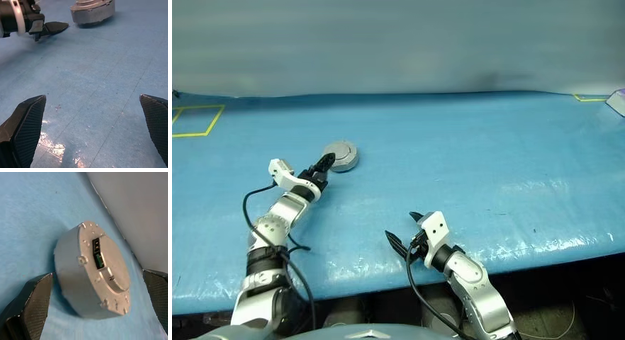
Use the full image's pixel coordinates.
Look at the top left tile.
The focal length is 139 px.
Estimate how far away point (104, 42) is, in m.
0.26
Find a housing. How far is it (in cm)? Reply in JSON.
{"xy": [92, 10], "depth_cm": 27.8}
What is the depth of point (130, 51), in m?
0.22
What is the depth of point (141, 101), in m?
0.10
